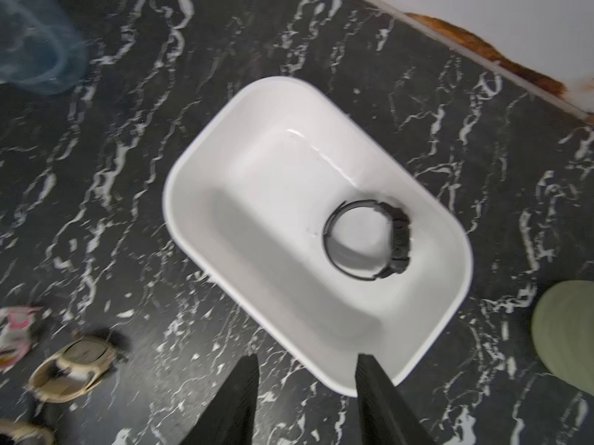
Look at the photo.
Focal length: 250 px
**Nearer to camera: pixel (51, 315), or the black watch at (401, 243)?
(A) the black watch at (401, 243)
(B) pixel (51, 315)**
A

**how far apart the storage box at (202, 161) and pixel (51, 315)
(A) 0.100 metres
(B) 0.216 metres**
B

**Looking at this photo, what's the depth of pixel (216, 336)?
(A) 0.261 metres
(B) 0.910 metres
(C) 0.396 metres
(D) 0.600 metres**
A

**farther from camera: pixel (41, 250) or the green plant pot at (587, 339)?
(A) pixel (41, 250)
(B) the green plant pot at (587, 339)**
A

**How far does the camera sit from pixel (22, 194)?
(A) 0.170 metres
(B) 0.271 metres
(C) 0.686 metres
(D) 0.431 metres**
B

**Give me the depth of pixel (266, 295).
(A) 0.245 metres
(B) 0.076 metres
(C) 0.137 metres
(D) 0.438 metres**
A

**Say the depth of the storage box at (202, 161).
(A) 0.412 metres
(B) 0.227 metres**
B

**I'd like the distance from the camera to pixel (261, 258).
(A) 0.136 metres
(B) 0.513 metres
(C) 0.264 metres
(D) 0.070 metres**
C

